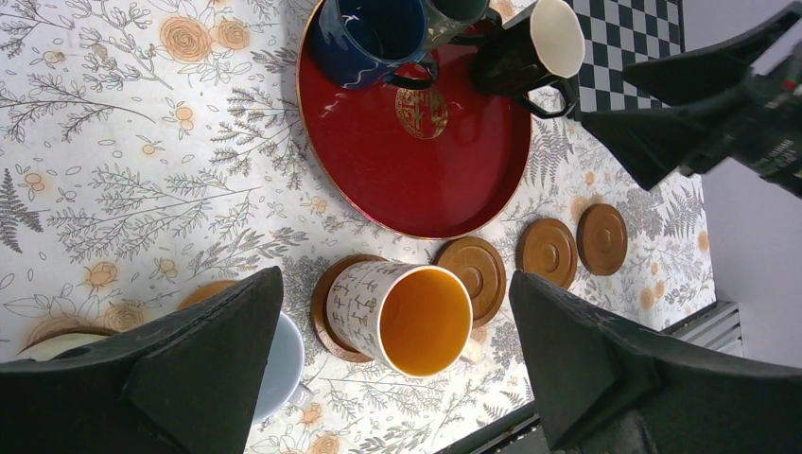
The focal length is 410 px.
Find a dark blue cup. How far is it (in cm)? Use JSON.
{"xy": [369, 33], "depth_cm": 42.8}
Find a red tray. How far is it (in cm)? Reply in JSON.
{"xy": [422, 151], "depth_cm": 46.3}
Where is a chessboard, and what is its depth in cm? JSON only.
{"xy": [630, 27], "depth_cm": 64.4}
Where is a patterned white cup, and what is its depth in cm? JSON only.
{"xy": [399, 312], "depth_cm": 39.5}
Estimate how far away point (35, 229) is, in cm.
29.9
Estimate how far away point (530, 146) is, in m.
0.515
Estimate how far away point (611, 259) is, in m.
0.622
